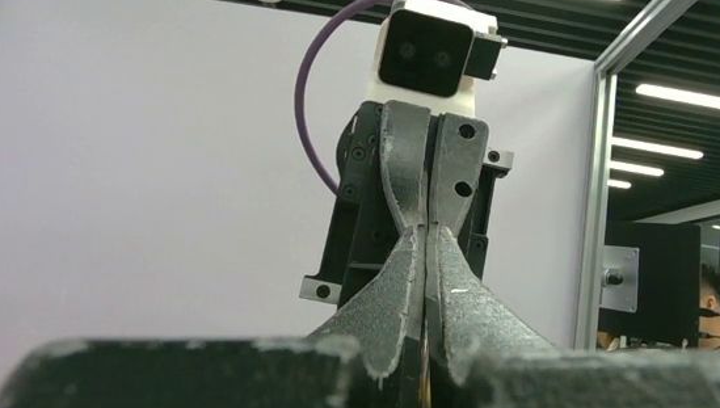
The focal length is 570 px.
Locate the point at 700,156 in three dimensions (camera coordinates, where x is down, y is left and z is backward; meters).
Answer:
(-0.366, -2.688, -4.146)

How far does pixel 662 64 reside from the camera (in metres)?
3.123

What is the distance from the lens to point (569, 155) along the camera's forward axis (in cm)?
90.4

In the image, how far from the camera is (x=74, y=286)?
0.890 meters

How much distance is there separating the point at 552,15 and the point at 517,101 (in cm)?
210.0

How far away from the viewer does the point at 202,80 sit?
927 mm

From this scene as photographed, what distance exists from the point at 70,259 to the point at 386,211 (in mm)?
781

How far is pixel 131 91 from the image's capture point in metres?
0.929

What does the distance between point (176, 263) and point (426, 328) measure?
854 mm

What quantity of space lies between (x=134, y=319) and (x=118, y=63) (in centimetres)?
39.7

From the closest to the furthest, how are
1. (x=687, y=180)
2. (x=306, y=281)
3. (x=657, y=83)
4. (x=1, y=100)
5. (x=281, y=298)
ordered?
(x=306, y=281), (x=281, y=298), (x=1, y=100), (x=657, y=83), (x=687, y=180)

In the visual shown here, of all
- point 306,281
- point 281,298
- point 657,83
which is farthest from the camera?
point 657,83

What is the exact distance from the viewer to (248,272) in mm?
884

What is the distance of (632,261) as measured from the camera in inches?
38.58

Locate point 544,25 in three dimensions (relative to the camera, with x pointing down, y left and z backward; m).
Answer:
(-0.940, -0.970, -2.836)

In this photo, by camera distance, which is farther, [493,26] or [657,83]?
[657,83]

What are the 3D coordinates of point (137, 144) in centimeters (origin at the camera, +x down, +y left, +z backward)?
(-9.2, 33.9, -91.6)

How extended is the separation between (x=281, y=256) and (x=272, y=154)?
0.160 meters

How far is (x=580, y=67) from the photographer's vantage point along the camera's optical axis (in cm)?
92.3

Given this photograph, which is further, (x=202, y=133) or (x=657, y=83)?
(x=657, y=83)

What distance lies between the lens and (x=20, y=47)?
945mm

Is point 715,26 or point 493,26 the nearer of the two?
point 493,26

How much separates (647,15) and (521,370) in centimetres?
89.5
